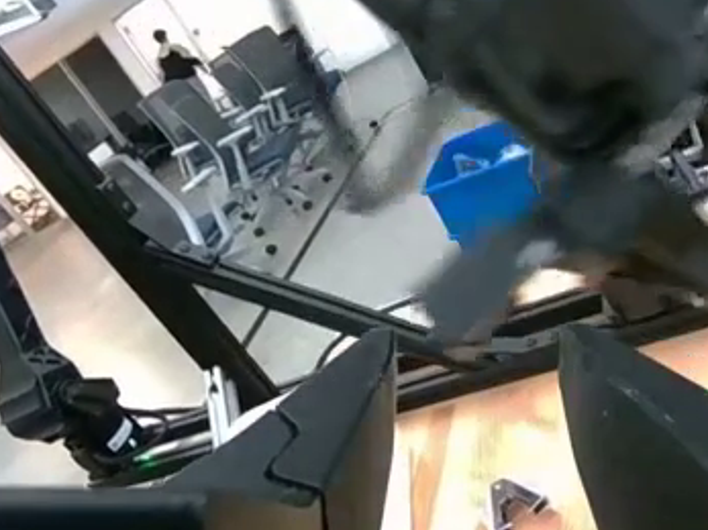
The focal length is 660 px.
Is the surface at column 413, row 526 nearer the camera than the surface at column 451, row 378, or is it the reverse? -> The surface at column 413, row 526.
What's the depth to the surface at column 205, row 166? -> The depth is 160.3 inches.
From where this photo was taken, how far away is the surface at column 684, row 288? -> That's 7.0 inches.
